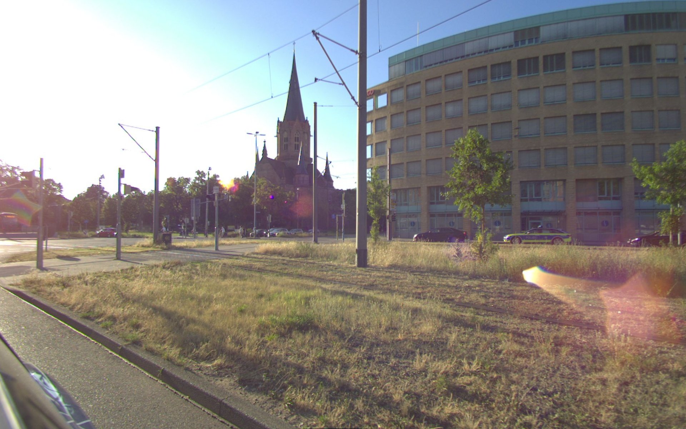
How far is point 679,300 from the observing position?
21.2ft

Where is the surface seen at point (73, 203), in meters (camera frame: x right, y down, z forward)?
(-50.96, -1.82, 68.66)

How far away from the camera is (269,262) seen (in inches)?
533

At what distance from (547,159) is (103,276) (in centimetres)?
4404

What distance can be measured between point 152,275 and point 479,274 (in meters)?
8.81

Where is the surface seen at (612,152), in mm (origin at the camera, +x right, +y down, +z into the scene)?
(29880, -6419, 38807)

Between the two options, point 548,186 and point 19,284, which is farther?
point 548,186

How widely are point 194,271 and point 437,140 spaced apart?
41.6 m

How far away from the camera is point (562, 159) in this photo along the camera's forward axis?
1578 inches

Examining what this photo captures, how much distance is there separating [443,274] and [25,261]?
15.7 meters

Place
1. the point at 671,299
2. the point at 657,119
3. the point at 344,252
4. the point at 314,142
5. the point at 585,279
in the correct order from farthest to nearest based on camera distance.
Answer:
the point at 657,119 → the point at 314,142 → the point at 344,252 → the point at 585,279 → the point at 671,299

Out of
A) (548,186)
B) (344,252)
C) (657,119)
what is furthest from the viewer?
(548,186)

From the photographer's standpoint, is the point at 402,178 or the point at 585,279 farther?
the point at 402,178

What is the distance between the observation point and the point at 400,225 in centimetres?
5063

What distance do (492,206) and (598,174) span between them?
34934 mm

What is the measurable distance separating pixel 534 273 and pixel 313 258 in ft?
27.7

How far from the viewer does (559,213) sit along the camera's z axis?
131 ft

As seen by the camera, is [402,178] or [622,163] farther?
[402,178]

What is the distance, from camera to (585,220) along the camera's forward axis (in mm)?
39671

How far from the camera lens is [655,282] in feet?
23.5

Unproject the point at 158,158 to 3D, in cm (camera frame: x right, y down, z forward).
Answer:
(-1109, -330, 2211)

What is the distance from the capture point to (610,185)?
4196 cm

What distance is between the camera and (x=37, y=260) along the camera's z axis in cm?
1420
